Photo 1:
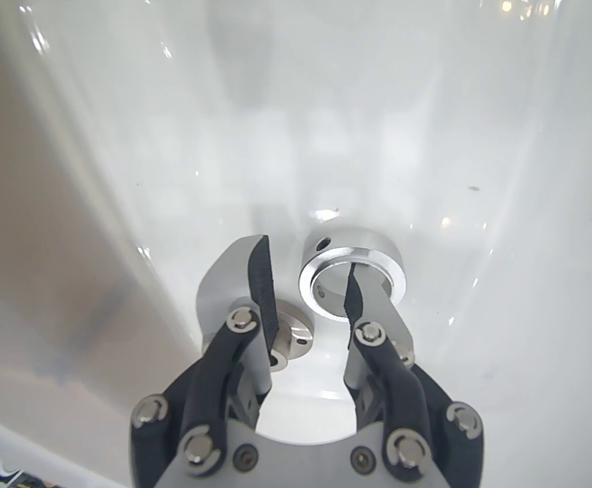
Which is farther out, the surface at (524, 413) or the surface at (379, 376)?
the surface at (524, 413)
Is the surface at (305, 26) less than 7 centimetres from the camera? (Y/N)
N
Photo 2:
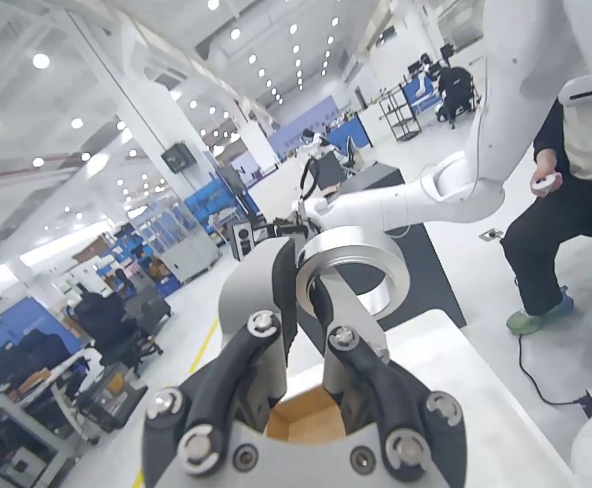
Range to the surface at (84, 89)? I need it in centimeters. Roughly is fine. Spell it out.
four hundred ninety-four centimetres
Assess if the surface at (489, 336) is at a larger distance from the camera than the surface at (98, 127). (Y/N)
N
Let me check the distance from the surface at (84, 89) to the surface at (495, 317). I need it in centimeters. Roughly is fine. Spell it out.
six hundred seventy-three centimetres
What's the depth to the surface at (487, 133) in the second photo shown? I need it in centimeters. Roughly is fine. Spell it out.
forty centimetres
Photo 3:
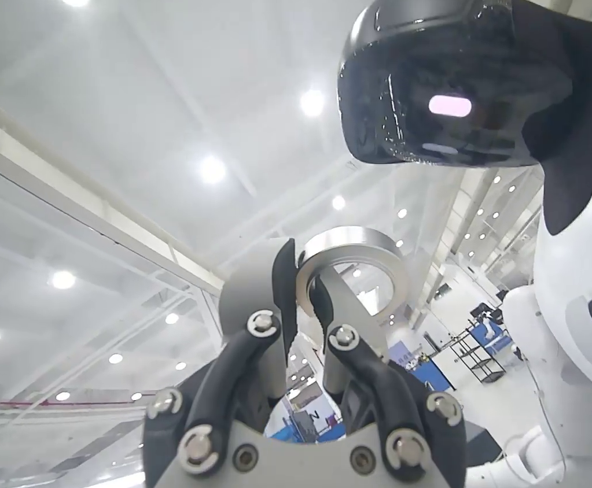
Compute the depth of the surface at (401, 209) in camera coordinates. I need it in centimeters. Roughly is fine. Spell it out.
seven hundred eleven centimetres
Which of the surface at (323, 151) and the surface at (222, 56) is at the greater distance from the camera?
the surface at (323, 151)
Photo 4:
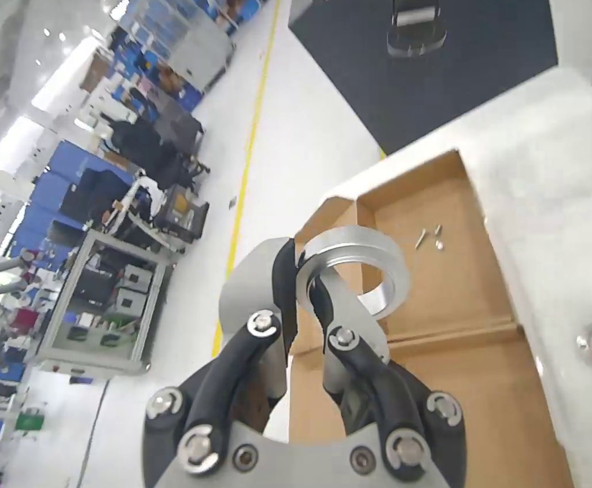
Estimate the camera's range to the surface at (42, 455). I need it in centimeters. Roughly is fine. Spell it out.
three hundred seventy-nine centimetres
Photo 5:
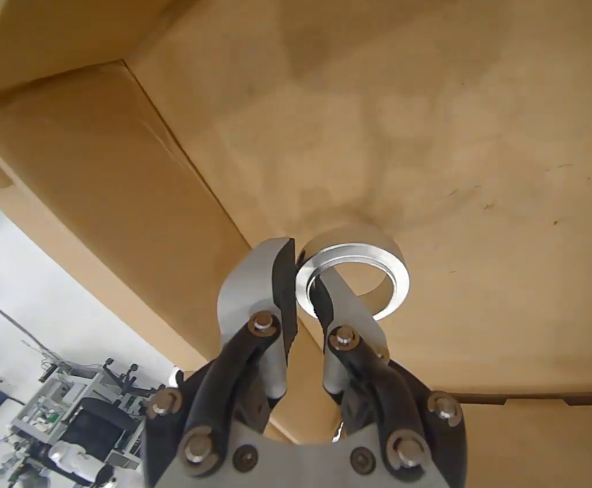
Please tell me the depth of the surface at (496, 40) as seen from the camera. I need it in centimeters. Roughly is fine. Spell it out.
eight centimetres
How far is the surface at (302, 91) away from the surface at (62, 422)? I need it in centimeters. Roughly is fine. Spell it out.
three hundred sixty centimetres
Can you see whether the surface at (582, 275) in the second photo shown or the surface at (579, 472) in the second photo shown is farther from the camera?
the surface at (582, 275) in the second photo shown
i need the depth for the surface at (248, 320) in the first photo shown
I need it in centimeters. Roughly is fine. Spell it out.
nine centimetres
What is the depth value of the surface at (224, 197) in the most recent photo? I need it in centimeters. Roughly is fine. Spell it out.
sixteen centimetres
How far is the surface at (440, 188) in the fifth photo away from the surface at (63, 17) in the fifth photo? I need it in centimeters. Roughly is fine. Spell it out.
fourteen centimetres
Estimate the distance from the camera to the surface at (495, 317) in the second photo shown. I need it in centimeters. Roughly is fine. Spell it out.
one hundred thirty-one centimetres
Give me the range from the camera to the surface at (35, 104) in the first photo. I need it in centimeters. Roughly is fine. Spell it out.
eleven centimetres
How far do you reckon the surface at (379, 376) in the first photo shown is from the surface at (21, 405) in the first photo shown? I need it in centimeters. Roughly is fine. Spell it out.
fourteen centimetres
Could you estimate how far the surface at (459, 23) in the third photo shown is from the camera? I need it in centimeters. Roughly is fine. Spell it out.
twenty-two centimetres
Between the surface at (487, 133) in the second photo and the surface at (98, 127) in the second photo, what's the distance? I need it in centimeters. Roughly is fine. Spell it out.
seven hundred forty-four centimetres
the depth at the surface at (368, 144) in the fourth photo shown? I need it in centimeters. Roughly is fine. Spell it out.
one hundred eighty-three centimetres
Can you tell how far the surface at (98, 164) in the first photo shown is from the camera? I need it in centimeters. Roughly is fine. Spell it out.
twelve centimetres
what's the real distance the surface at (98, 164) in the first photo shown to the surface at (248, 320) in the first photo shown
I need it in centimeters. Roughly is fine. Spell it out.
ten centimetres
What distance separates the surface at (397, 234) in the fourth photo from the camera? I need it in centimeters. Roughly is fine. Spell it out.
fifty-eight centimetres
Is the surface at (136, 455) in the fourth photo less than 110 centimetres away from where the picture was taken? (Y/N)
N
